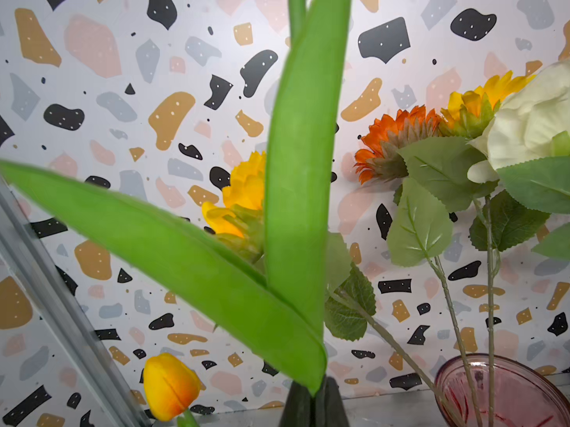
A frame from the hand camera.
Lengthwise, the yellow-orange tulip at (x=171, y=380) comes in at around 4.3 cm.
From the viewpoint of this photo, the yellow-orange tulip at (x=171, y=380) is 18.6 cm away.
